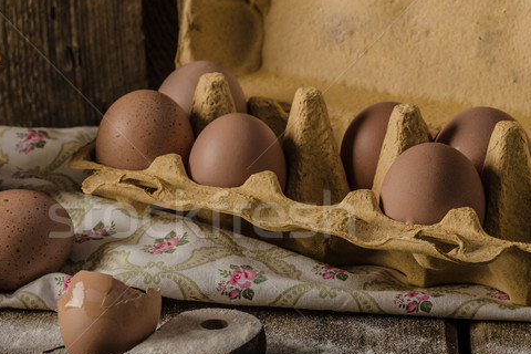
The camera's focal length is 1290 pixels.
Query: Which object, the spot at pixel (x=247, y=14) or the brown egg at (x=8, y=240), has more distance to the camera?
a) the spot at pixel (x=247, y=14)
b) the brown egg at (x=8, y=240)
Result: a
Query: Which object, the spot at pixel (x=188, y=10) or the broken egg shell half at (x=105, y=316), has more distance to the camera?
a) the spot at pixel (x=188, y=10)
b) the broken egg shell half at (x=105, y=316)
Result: a
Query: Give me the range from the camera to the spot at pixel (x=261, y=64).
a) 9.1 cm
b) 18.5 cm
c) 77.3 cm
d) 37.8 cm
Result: c
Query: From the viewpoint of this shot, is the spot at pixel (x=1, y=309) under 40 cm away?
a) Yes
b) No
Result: b
